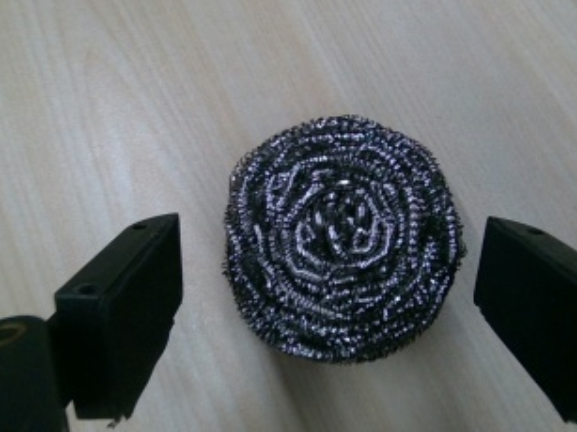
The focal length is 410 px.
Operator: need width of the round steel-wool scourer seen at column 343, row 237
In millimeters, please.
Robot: 55 millimeters
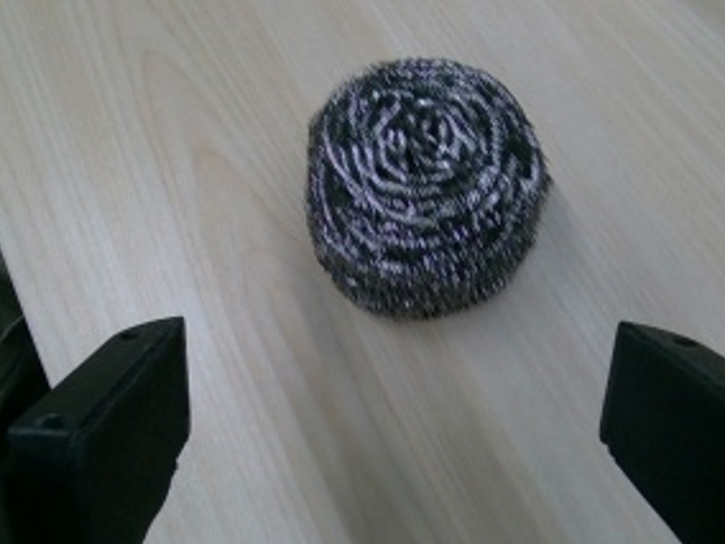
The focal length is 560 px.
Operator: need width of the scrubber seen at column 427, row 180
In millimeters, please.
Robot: 55 millimeters
